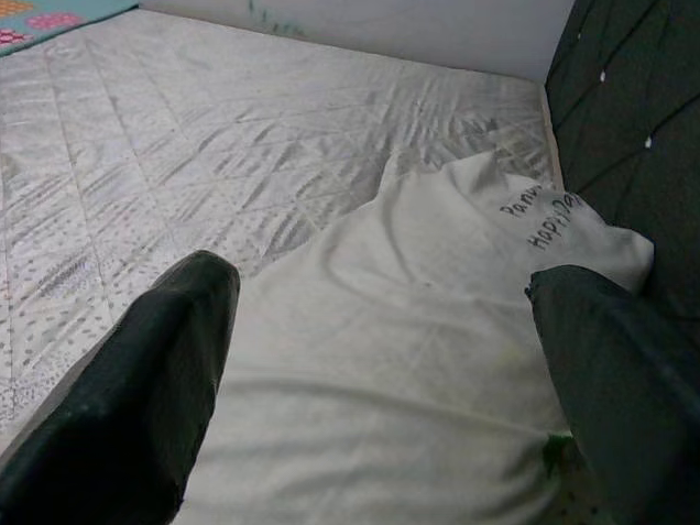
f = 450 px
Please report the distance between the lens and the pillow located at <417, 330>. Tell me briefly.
32.9 centimeters.
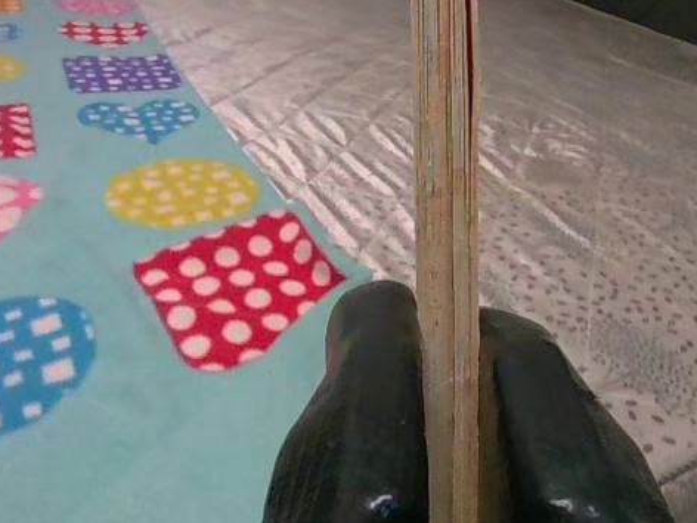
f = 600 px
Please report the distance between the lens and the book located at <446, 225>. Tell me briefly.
8.1 centimeters.
